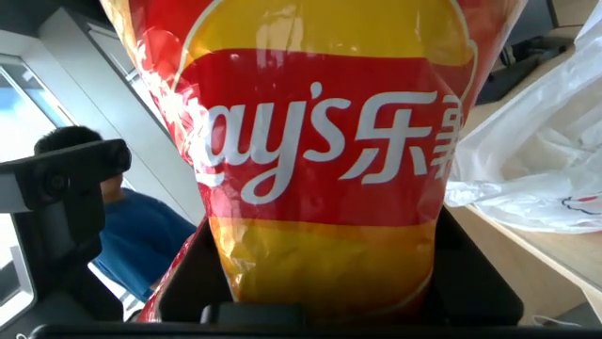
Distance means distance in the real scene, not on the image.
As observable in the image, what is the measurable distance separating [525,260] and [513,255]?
4.7 centimetres

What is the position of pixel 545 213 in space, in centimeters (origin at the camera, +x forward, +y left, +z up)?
(36.1, -28.8, -5.2)

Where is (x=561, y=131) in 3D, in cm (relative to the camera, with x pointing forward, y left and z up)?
(44.8, -38.1, 5.6)

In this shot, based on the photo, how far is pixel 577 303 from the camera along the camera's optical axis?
1.18 meters

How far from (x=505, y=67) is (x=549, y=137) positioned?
0.52 meters

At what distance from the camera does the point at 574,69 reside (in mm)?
400

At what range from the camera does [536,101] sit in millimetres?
438

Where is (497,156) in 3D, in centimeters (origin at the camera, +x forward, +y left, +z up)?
(48.4, -30.9, 2.0)

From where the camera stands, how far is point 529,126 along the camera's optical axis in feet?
1.52

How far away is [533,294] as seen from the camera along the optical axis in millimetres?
1185

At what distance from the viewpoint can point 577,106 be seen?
1.399 feet

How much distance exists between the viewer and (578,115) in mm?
432

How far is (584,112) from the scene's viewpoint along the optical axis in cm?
42.7

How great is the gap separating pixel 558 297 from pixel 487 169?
42.99 inches

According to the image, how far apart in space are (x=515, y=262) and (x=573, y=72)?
1.01 m

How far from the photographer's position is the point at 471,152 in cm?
49.7
